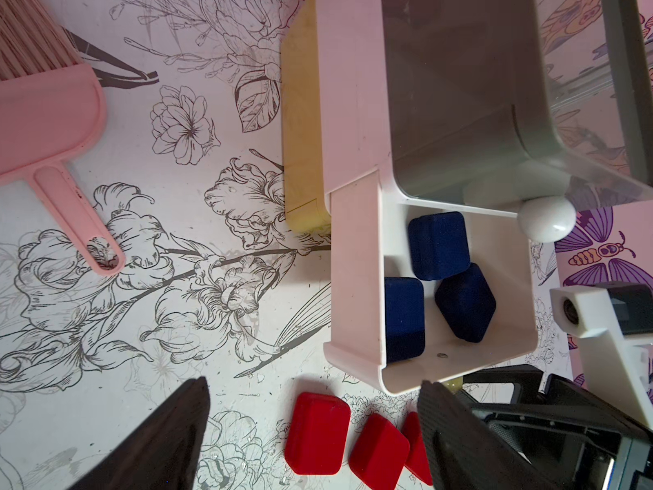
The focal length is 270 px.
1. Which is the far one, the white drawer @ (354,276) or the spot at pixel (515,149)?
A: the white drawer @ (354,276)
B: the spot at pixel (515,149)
A: the white drawer @ (354,276)
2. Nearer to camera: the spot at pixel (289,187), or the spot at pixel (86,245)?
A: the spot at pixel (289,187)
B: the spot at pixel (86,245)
B: the spot at pixel (86,245)
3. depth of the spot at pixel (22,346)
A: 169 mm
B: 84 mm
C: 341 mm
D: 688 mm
A: 169 mm
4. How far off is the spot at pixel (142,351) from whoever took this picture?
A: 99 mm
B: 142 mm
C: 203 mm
C: 203 mm
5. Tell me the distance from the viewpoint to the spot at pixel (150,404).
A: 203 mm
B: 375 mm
A: 203 mm
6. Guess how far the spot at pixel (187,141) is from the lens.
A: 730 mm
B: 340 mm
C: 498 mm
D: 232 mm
D: 232 mm
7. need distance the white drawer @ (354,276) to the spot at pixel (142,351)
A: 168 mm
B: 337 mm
A: 168 mm
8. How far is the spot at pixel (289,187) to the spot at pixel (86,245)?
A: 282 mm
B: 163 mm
B: 163 mm
